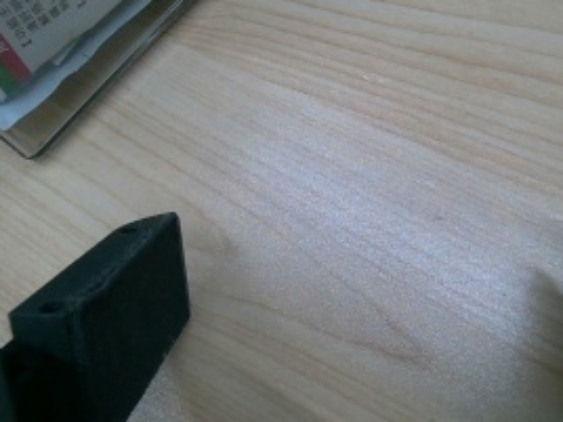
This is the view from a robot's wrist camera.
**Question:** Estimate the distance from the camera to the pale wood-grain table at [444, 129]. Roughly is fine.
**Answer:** 5 in

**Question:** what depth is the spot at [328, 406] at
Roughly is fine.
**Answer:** 4 in

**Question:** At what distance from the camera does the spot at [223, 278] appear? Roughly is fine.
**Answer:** 4 in

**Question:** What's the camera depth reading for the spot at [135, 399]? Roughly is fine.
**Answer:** 3 in

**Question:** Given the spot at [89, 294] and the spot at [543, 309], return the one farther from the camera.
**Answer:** the spot at [543, 309]

